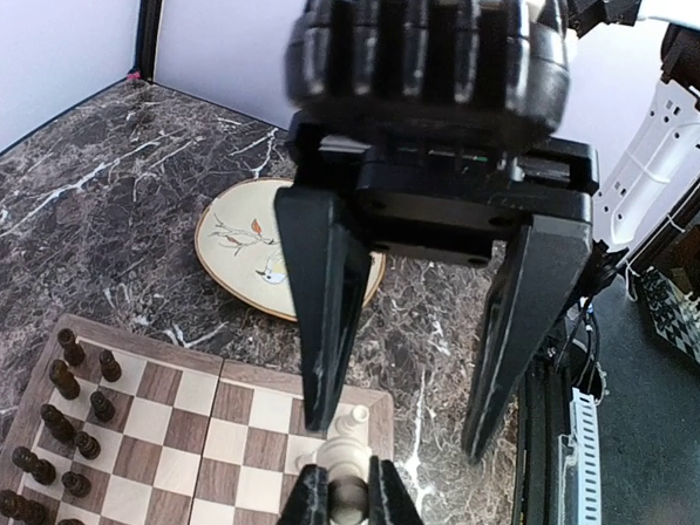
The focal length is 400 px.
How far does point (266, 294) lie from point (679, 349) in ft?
2.343

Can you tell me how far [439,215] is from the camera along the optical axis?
120 millimetres

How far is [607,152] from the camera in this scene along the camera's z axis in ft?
1.840

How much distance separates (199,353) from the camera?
294mm

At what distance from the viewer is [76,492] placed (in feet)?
0.597

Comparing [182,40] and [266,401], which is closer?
[266,401]

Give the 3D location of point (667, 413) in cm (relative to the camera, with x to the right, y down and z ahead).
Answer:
(48.5, 22.7, 45.0)

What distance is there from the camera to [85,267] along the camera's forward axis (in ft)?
1.085

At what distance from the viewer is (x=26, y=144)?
0.404 metres

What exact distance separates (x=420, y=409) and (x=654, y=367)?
0.459 meters

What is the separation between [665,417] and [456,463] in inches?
15.55

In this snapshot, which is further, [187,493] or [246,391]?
[246,391]

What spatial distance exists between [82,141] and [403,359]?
49.1cm

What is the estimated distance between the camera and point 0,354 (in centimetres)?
24.3

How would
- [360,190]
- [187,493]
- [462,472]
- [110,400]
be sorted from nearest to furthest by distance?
[360,190] → [187,493] → [110,400] → [462,472]

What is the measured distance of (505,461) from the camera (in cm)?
34.0

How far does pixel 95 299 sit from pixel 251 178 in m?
0.223

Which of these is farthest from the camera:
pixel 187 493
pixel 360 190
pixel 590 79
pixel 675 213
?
pixel 675 213

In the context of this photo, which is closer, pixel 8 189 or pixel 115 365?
pixel 115 365

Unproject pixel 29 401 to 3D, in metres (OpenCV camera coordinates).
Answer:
(-0.231, 0.100, 0.215)

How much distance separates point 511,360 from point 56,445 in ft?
0.927

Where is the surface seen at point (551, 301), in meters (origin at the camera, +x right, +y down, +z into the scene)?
(0.057, 0.011, 0.103)

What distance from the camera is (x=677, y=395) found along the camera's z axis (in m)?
0.484
